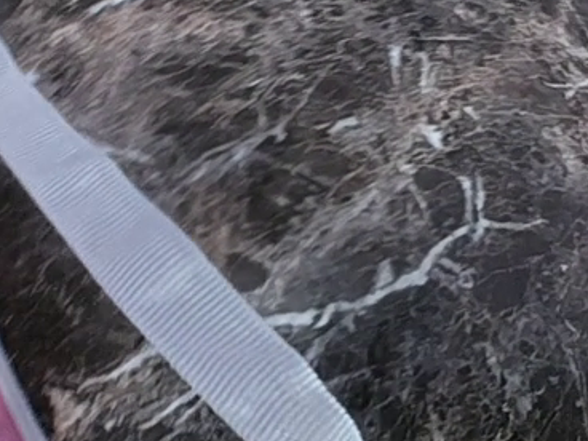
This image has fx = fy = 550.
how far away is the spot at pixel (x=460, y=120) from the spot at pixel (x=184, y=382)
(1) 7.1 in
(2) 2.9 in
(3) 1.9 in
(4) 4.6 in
(1) 7.1 in
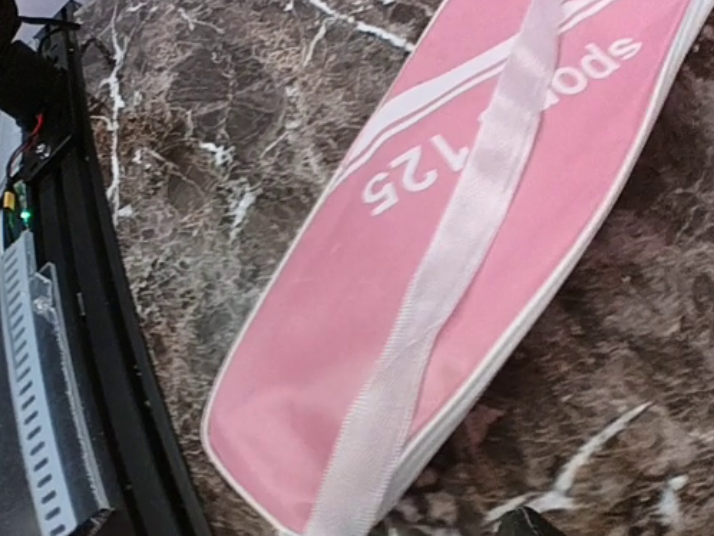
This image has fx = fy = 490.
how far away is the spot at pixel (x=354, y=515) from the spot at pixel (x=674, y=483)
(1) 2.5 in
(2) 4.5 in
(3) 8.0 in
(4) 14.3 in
(2) 4.5 in
